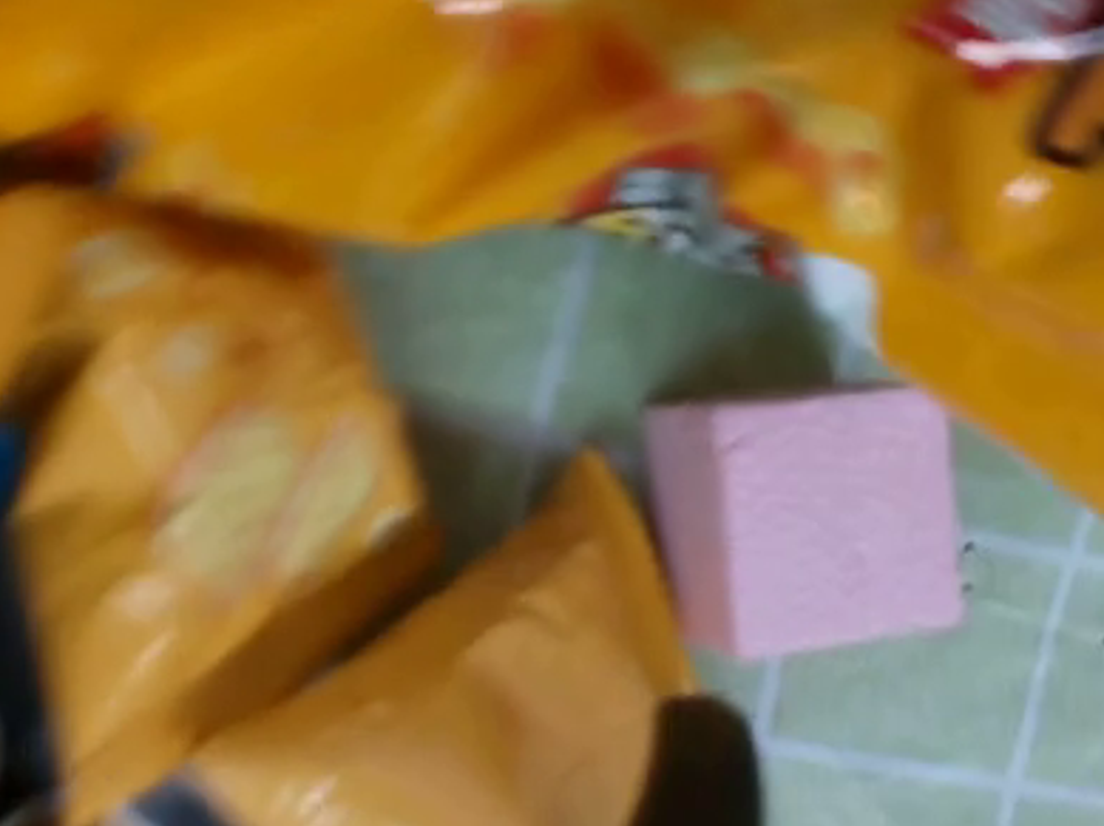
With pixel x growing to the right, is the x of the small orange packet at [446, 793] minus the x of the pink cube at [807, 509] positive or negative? Negative.
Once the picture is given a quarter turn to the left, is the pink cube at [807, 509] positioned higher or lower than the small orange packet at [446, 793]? Higher.
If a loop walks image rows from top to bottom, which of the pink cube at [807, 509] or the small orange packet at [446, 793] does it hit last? The small orange packet.
